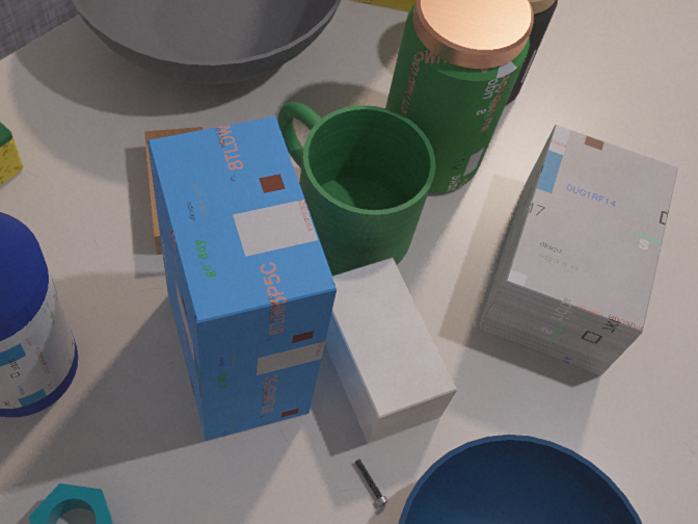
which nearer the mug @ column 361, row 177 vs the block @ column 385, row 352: The block
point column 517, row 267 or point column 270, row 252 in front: Point column 270, row 252
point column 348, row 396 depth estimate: 525 millimetres
